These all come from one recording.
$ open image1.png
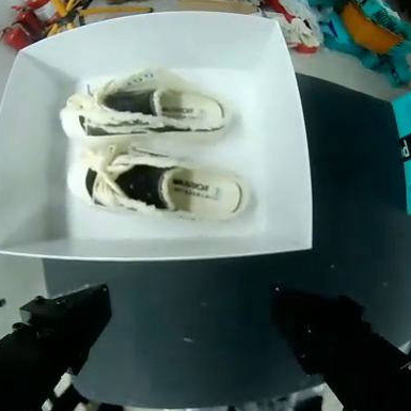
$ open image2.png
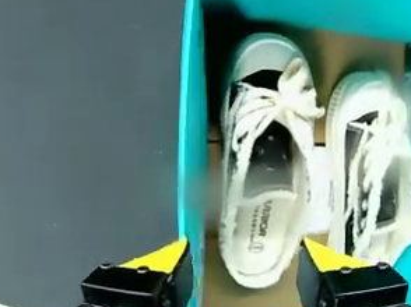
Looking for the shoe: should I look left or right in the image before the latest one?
left
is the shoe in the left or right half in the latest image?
right
